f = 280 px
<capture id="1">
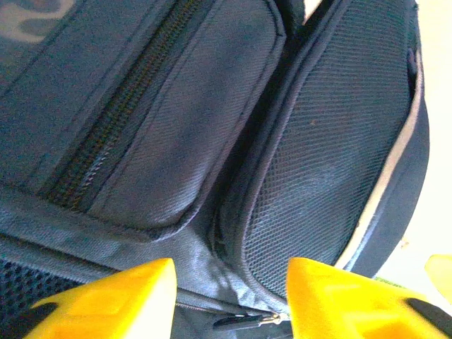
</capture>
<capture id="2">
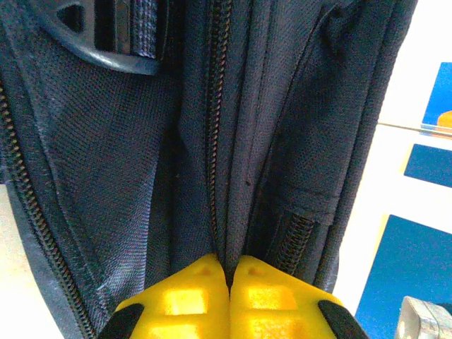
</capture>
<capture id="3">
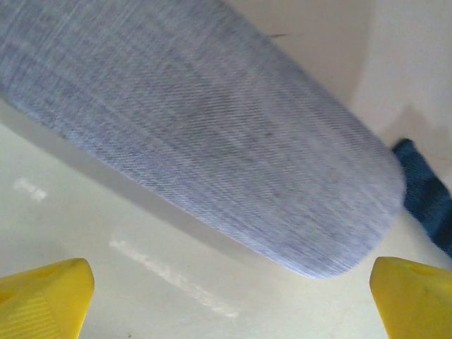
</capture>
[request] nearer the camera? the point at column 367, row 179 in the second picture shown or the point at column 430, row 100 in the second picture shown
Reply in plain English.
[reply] In the comparison between the point at column 367, row 179 in the second picture shown and the point at column 430, row 100 in the second picture shown, the closer to the camera is the point at column 430, row 100 in the second picture shown.
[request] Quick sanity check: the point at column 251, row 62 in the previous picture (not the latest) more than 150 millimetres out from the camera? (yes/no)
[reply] no
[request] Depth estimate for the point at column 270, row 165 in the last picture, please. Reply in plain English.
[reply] Relative to the camera, the point at column 270, row 165 in the last picture sits at a depth of 92 millimetres.
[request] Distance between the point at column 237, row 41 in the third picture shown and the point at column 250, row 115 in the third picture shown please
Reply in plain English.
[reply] A straight line from the point at column 237, row 41 in the third picture shown to the point at column 250, row 115 in the third picture shown would be 23 millimetres long.
